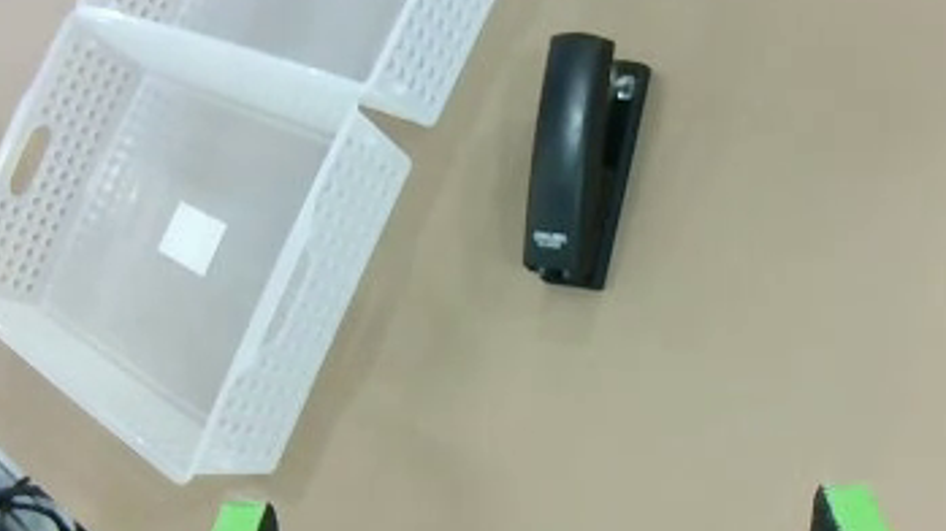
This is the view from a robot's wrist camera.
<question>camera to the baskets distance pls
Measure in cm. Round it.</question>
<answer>63 centimeters</answer>
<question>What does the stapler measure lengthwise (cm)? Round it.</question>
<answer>11 centimeters</answer>
